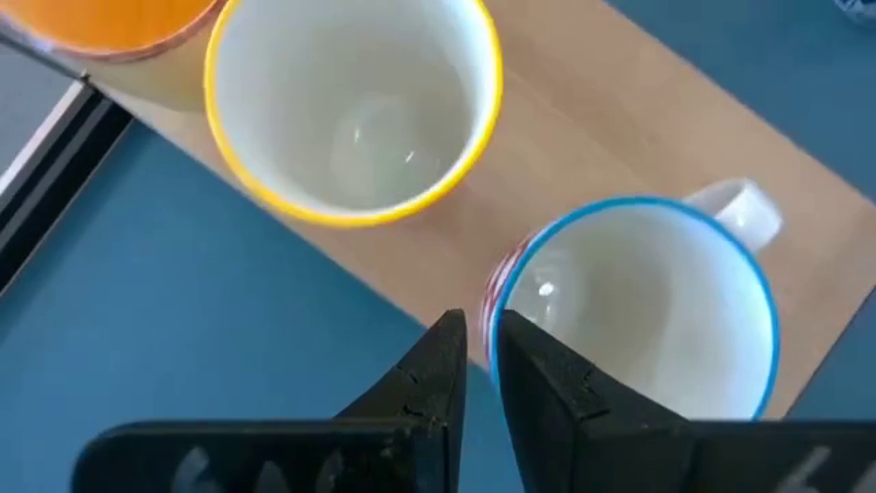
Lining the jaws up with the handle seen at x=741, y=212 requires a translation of 8.7 cm to the right and 1.8 cm up.
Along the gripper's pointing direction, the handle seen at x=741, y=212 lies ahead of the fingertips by 4.2 cm.
